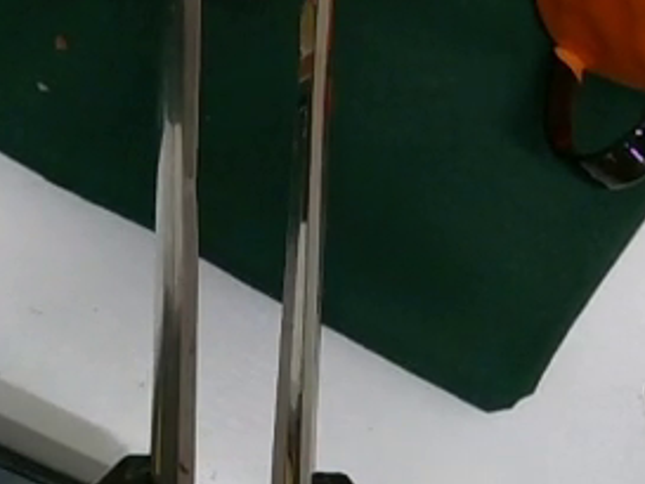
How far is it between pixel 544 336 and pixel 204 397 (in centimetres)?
13.3

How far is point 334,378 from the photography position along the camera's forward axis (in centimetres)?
34.7

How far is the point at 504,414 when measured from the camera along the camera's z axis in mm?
378

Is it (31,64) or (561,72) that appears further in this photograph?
(561,72)

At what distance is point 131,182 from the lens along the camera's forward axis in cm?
29.4

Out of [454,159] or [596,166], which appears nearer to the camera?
[596,166]

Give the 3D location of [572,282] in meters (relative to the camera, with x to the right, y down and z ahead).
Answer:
(0.094, 0.016, 0.358)

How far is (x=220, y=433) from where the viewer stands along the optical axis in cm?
33.8

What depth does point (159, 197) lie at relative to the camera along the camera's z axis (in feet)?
0.921

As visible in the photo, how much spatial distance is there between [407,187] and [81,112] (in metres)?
0.112

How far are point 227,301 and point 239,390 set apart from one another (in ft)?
0.117

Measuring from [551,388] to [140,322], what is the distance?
0.568 feet

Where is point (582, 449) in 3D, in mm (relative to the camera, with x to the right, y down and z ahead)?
(112, 90, 397)

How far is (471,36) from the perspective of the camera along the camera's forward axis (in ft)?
1.046

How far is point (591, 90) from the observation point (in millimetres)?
338

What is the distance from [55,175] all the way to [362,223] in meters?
0.104

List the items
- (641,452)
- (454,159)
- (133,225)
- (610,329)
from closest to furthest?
(133,225) < (454,159) < (610,329) < (641,452)

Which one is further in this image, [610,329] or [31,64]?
[610,329]

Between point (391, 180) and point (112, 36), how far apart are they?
10.3 centimetres

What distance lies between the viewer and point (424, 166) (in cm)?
32.6

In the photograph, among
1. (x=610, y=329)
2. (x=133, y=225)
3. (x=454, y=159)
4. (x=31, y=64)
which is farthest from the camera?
(x=610, y=329)

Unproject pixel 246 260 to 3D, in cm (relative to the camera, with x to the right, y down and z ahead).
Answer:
(-2.6, 0.7, 31.5)

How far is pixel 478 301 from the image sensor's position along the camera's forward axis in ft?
1.142
